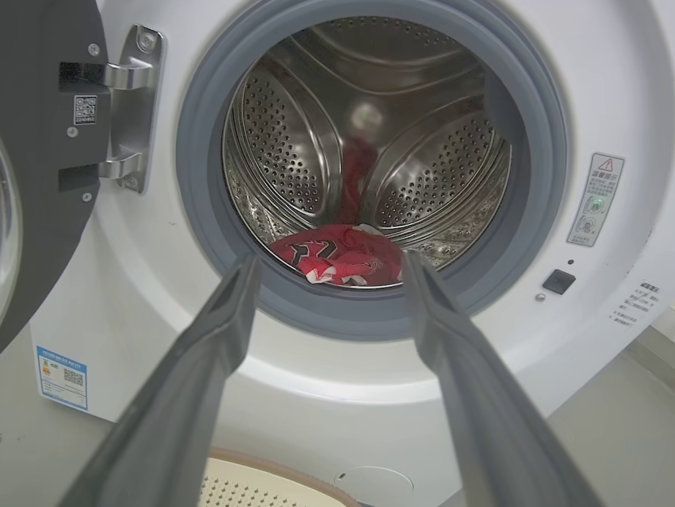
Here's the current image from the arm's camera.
The spot at pixel column 378, row 106 has a depth from the camera of 64.5 centimetres.
The depth of the spot at pixel column 649, row 100 is 25.6 centimetres.
Of the two, the spot at pixel column 13, row 126 and the spot at pixel column 286, row 417, the farther is the spot at pixel column 286, row 417.
The spot at pixel column 466, row 263 is at a depth of 39.5 centimetres.
The spot at pixel column 636, row 133 lies at a distance from the spot at pixel column 286, row 417 of about 47.0 centimetres.
Between the spot at pixel column 95, row 120 and the spot at pixel column 466, row 263, the distance is 36.2 centimetres.
The estimated depth of the spot at pixel column 95, row 120 from the camera is 25.7 centimetres.
